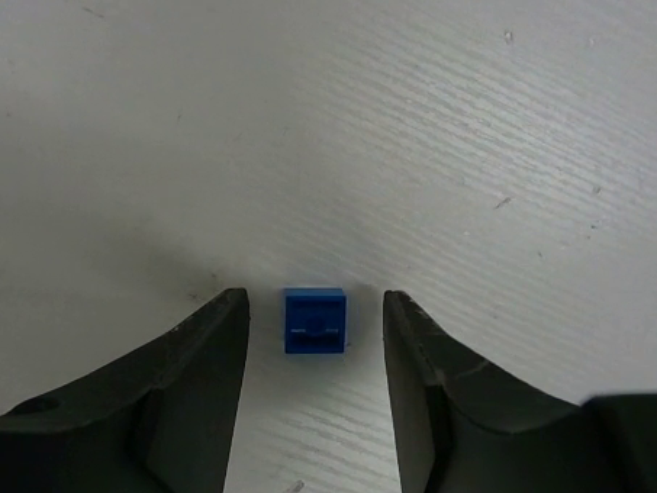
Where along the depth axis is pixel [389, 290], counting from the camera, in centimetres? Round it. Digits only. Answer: 14
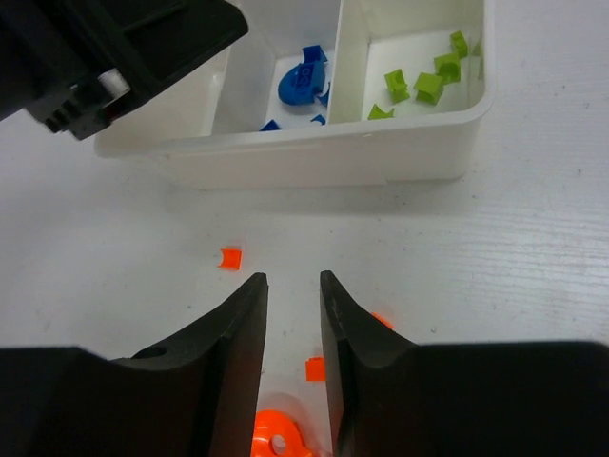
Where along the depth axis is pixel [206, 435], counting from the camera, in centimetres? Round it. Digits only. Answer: 6
